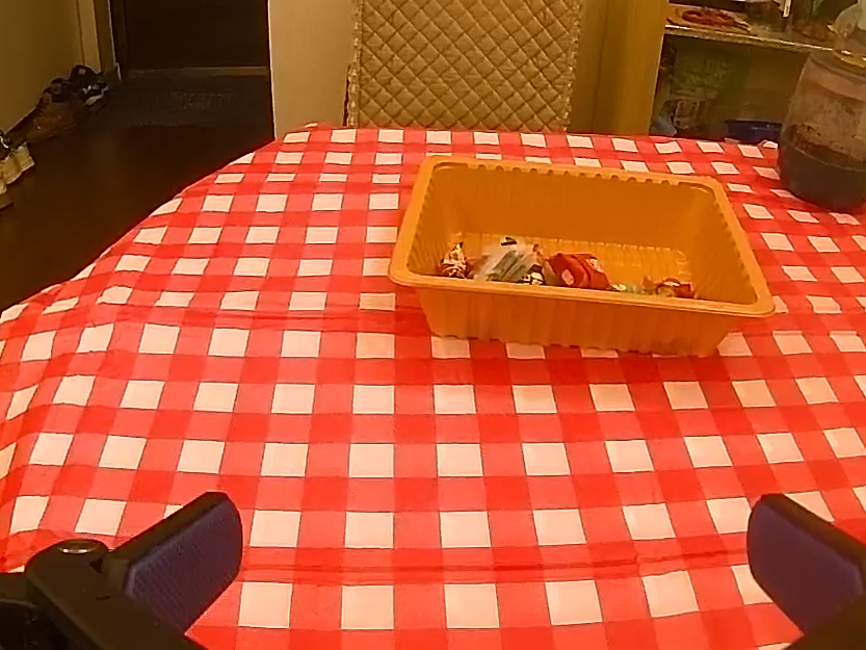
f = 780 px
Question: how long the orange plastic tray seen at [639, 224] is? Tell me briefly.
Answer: Looks like 27.5 cm.

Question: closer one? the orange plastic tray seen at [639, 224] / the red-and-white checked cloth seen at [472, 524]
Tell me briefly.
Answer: Looks like the red-and-white checked cloth.

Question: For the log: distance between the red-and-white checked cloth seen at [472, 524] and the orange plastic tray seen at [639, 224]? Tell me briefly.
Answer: About 36.1 cm.

